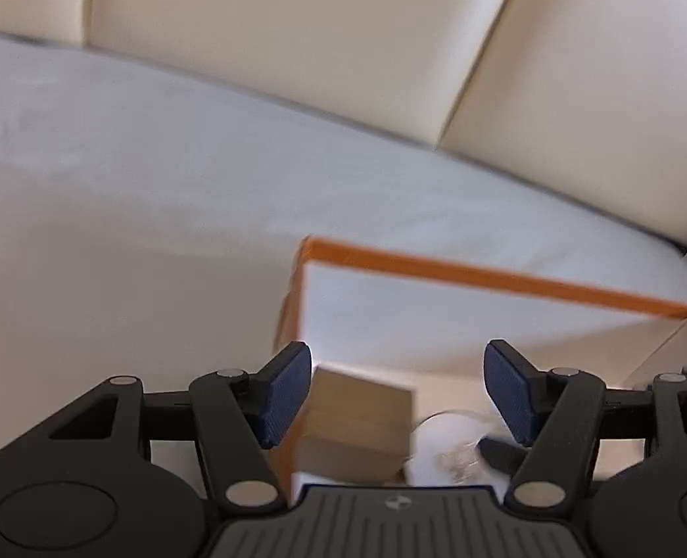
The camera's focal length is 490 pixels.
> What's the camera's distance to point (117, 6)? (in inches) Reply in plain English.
Roughly 17.5 inches from the viewpoint.
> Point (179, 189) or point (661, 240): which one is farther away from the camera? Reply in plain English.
I'd go with point (661, 240).
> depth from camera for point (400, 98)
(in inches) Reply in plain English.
Looks like 19.6 inches.
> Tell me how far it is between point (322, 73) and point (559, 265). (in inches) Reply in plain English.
About 12.5 inches, straight-line.
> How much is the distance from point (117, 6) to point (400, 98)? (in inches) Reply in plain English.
I get 13.4 inches.
